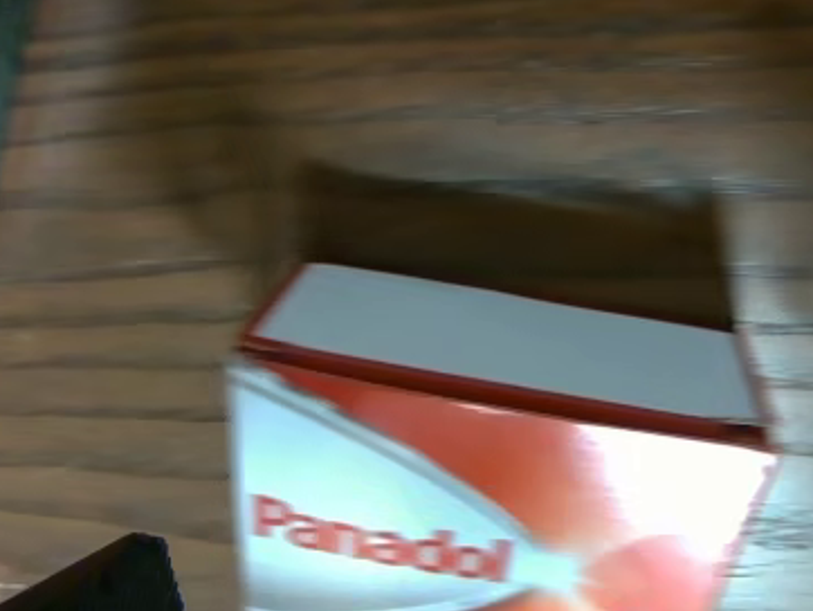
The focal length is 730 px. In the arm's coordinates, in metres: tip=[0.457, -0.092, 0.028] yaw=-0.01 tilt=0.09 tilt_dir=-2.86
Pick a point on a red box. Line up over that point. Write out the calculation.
Red box: pixel (504, 459)
Spot straight below the gripper: (499, 532)
Offset right in the image ≈ 0.001 m
Offset up in the image ≈ 0.012 m
Image right, in the arm's axes = (cos(yaw), sin(yaw)) = (cos(-0.01), sin(-0.01)) = (1.000, -0.010)
Image up, in the arm's axes = (-sin(yaw), cos(yaw)) = (0.010, 1.000)
Move = offset right × image right + offset up × image up = 0.001 × (1.000, -0.010) + 0.012 × (0.010, 1.000) = (0.001, 0.012) m
Goal = tip + move = (0.457, -0.092) + (0.001, 0.012) = (0.458, -0.080) m
Distance to move = √(0.001² + 0.012²) = 0.012 m
Already lined up (within 0.02 m)? 0.012 < 0.02, so yes
